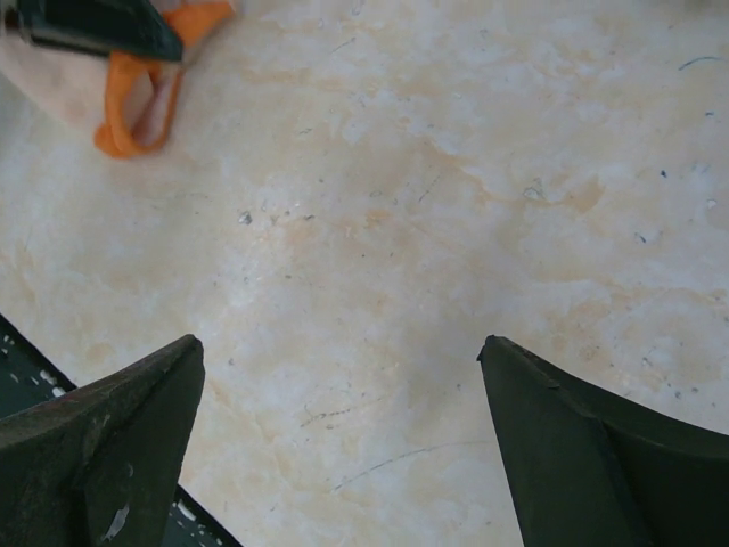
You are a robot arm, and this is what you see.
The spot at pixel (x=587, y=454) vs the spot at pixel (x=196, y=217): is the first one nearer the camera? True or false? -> true
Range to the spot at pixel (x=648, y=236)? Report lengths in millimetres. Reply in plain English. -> The estimated depth of the spot at pixel (x=648, y=236) from the camera is 246 mm.
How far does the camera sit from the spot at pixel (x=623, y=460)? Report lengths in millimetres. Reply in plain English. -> The spot at pixel (x=623, y=460) is at a depth of 74 mm.
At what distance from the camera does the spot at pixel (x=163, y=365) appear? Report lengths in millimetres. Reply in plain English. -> The z-distance from the camera to the spot at pixel (x=163, y=365) is 116 mm.
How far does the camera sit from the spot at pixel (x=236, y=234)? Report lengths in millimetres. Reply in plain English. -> From the lens, the spot at pixel (x=236, y=234) is about 310 mm away.
